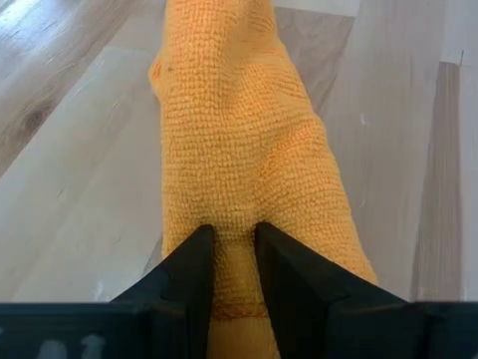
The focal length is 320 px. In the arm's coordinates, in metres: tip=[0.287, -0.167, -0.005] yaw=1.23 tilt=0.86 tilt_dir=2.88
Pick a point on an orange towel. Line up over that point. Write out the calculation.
Orange towel: pixel (240, 150)
Where the gripper would land: (232, 238)
Offset right in the picture ≈ 0.004 m
Offset up in the picture ≈ 0.025 m
Picture right, in the arm's axes = (cos(yaw), sin(yaw)) = (cos(1.23), sin(1.23)) = (0.334, 0.942)
Picture up, in the arm's axes = (-sin(yaw), cos(yaw)) = (-0.942, 0.334)
Move = offset right × picture right + offset up × picture up = 0.004 × (0.334, 0.942) + 0.025 × (-0.942, 0.334) = (-0.022, 0.012) m
New position = tip + move = (0.287, -0.167) + (-0.022, 0.012) = (0.265, -0.155) m
Distance to move = √((-0.022)² + 0.012²) = 0.025 m
Lined up before the move (within 0.02 m)? 0.025 ≥ 0.02, so no
